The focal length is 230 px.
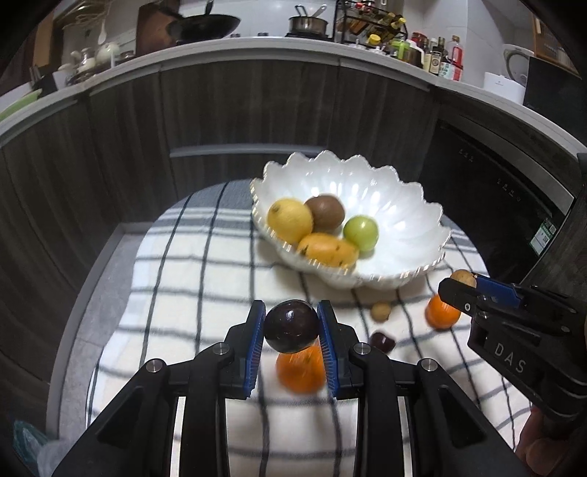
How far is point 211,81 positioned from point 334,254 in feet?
2.286

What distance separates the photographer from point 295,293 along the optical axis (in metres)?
0.257

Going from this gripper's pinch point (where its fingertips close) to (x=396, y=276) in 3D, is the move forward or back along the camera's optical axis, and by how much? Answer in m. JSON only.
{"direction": "forward", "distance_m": 0.065}

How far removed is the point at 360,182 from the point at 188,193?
72.2cm

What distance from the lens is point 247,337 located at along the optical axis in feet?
0.269

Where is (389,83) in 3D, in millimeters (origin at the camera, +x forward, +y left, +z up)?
(568, -341, 570)

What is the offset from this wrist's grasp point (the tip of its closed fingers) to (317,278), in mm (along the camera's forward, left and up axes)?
(145, -33, -2)

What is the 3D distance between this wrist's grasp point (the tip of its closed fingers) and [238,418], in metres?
0.123

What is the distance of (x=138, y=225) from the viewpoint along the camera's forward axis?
3.073 ft

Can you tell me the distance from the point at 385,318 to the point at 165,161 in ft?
2.889

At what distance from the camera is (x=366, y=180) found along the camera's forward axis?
0.387m

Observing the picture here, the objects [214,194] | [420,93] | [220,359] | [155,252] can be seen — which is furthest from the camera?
[420,93]

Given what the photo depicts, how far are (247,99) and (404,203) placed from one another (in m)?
0.594

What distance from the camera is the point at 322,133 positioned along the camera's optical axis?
2.346 feet

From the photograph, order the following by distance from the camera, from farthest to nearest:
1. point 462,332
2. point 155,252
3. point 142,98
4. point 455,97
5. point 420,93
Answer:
point 420,93 > point 142,98 > point 455,97 > point 155,252 > point 462,332

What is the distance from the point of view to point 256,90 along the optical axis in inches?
23.32

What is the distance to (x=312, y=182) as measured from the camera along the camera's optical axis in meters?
0.384

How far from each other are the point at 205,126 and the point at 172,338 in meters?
0.719

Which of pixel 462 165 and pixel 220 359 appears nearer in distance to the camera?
pixel 220 359

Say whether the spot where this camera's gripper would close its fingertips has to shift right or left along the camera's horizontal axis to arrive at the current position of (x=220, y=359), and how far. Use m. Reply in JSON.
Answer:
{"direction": "left", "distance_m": 0.023}

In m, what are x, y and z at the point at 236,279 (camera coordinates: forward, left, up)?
(0.263, 0.065, -0.037)

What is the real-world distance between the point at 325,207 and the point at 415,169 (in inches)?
29.37

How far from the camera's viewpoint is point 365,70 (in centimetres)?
54.1

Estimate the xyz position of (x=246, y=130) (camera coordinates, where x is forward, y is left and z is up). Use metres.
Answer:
(0.693, 0.153, 0.411)

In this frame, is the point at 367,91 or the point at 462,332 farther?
the point at 367,91

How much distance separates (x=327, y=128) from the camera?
2.310 feet
